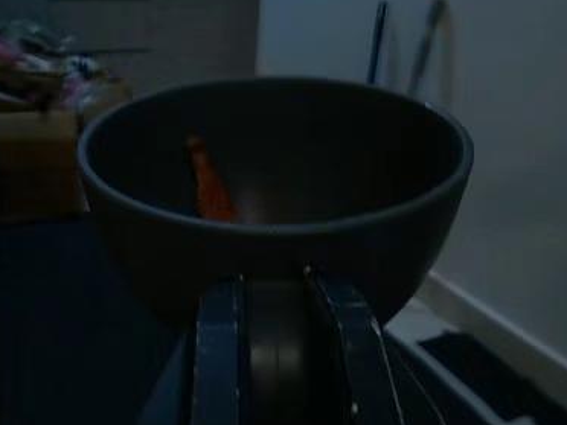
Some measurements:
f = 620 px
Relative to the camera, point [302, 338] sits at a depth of 3.8 inches.
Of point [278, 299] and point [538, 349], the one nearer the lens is point [278, 299].
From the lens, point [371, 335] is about 3.2 inches away.
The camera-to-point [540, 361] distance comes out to 50.6 inches.
